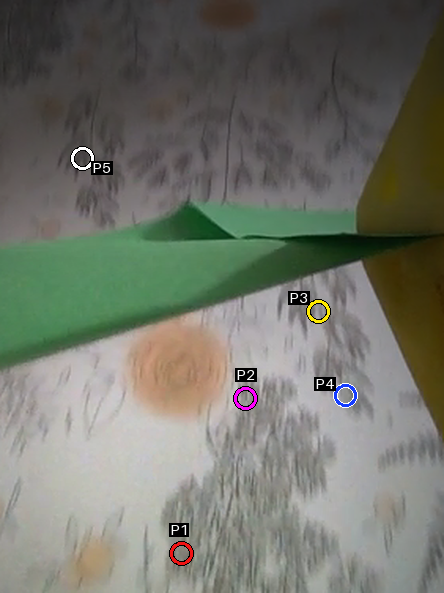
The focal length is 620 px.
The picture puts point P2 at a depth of 24.9 cm.
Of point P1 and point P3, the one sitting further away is point P3.
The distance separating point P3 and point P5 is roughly 14.9 cm.
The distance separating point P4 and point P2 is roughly 4.0 cm.
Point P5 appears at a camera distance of 32.0 cm.
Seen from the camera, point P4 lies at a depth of 25.1 cm.
